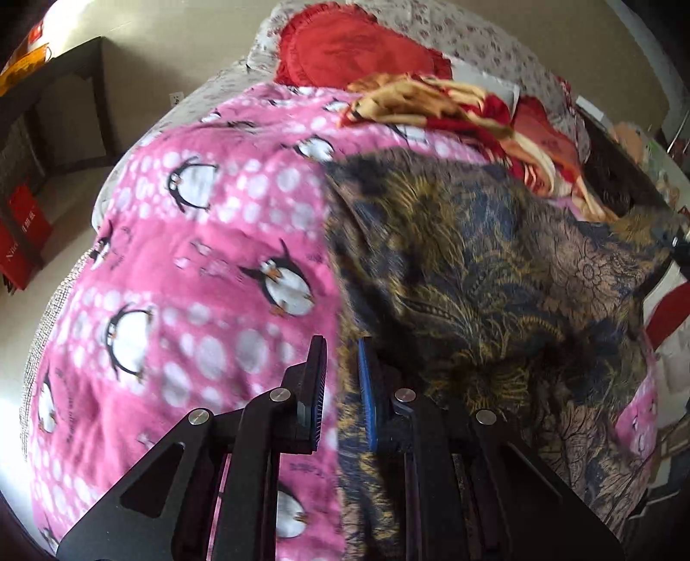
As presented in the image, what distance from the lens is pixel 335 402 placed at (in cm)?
14.1

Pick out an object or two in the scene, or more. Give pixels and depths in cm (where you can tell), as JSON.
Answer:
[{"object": "pink penguin blanket", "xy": [194, 259], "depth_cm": 15.8}, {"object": "dark table", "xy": [64, 99]}]

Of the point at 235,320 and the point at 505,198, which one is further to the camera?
the point at 505,198

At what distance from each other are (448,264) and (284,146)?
0.174m

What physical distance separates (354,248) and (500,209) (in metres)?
0.143

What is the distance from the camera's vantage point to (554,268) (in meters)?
0.192

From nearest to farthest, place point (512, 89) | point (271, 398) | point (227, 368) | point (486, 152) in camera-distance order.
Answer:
point (271, 398) < point (227, 368) < point (486, 152) < point (512, 89)

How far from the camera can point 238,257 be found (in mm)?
167

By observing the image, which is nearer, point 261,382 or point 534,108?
point 261,382

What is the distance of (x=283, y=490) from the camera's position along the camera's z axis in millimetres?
111

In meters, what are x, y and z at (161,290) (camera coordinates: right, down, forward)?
(-0.114, 0.005, 0.140)

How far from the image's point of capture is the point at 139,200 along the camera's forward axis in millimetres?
188

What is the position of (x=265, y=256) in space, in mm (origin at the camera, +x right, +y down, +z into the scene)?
(-51, -17, 174)

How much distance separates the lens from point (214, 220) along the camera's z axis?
0.604 feet

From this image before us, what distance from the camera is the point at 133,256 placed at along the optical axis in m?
0.162

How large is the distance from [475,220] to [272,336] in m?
0.175

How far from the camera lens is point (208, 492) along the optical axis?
0.146 feet
